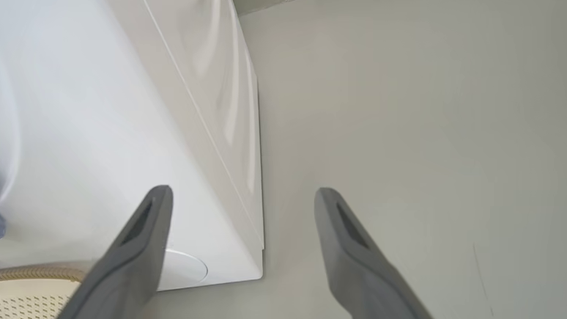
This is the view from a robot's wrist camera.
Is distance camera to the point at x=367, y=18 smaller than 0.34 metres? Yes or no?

No.

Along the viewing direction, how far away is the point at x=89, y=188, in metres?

The point at x=89, y=188 sits about 0.276 metres away.

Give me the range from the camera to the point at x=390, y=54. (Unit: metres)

Somewhere near 0.663 metres.

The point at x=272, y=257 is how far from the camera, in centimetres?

It's 45.9 centimetres away.

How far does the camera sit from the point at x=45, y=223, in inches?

Roughly 12.1 inches from the viewpoint.

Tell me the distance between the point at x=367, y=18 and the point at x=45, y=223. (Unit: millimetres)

~682 millimetres

